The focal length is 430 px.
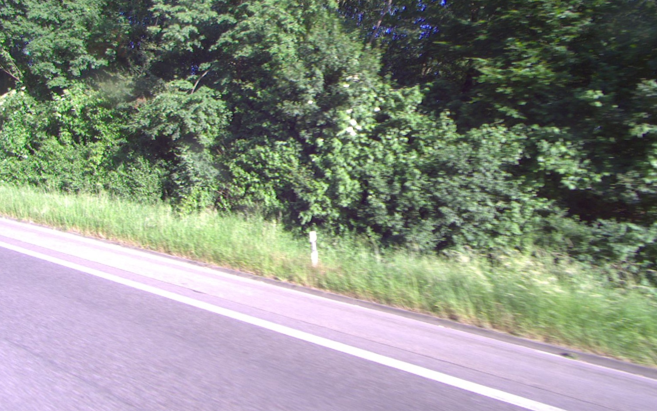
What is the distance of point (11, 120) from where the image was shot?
21521 millimetres

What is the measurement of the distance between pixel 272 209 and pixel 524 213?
23.7 feet

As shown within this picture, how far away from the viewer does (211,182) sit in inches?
601

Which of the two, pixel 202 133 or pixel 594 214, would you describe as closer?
pixel 594 214

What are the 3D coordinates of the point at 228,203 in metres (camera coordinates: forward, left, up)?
(15.20, 3.54, 0.07)

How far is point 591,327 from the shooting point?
23.3ft

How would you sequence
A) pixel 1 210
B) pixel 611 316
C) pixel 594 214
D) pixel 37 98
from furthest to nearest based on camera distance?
pixel 37 98 → pixel 1 210 → pixel 594 214 → pixel 611 316

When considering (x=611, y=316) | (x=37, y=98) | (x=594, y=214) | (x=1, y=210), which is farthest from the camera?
(x=37, y=98)

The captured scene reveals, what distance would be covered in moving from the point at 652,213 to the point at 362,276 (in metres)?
6.68

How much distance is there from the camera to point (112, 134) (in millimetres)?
18242

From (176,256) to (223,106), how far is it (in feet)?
21.5

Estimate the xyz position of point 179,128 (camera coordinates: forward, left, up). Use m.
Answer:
(15.19, 5.29, 2.64)

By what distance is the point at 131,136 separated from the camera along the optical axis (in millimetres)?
18619

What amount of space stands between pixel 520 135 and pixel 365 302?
238 inches

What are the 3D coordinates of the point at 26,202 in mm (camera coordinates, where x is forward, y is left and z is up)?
(15030, 10917, 100)

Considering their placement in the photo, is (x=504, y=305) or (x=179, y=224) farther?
(x=179, y=224)

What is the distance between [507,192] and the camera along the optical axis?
10.5m

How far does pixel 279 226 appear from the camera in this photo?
42.0 ft

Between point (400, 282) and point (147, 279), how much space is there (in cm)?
481

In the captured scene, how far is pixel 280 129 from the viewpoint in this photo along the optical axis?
1413 centimetres

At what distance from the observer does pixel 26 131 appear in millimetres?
21477

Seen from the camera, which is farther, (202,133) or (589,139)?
(202,133)

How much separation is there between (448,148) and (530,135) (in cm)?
196
